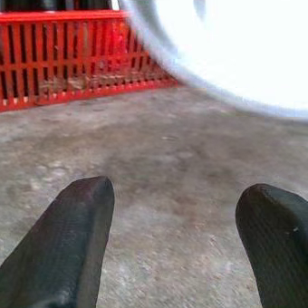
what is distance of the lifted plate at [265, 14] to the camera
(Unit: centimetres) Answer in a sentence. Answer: The camera is separated from the lifted plate at [265, 14] by 18.8 centimetres.
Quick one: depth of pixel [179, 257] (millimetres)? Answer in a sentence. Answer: The distance from the camera to pixel [179, 257] is 155 millimetres.
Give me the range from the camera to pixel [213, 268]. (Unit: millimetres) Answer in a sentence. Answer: The distance from the camera to pixel [213, 268] is 150 millimetres.
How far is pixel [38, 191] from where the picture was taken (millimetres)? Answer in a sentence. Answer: From the viewpoint of this photo, pixel [38, 191] is 203 millimetres away.
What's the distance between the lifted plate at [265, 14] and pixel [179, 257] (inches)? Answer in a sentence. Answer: Measured in 3D, the distance from the lifted plate at [265, 14] to pixel [179, 257] is 5.0 inches.
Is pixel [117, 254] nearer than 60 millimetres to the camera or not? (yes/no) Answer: no
